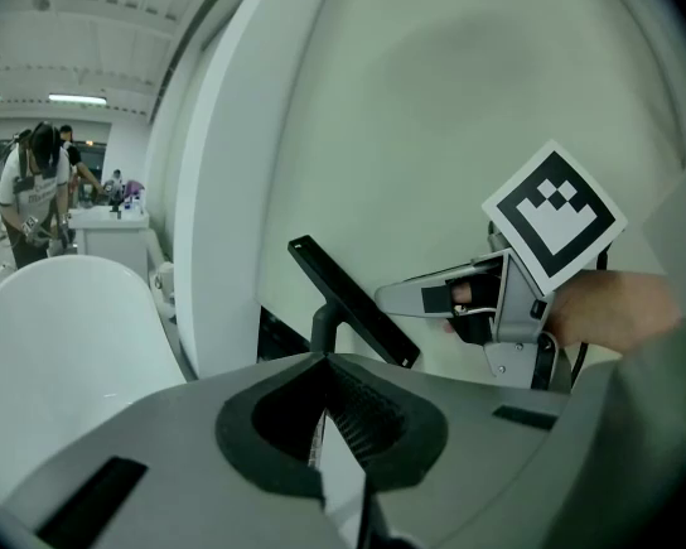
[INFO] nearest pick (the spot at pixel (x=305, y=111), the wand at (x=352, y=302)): wand at (x=352, y=302)
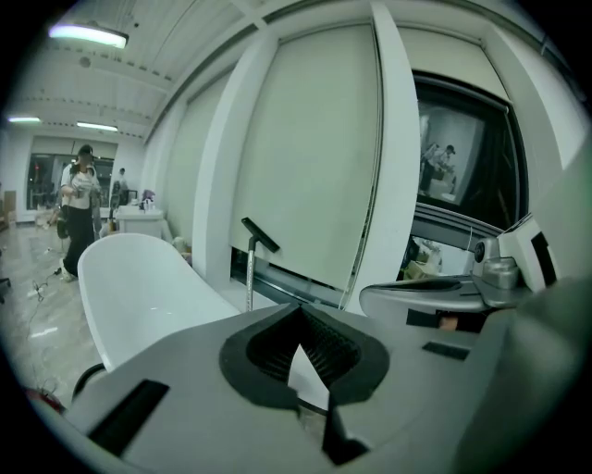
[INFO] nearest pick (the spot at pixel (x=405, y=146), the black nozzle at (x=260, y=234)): spot at pixel (x=405, y=146)
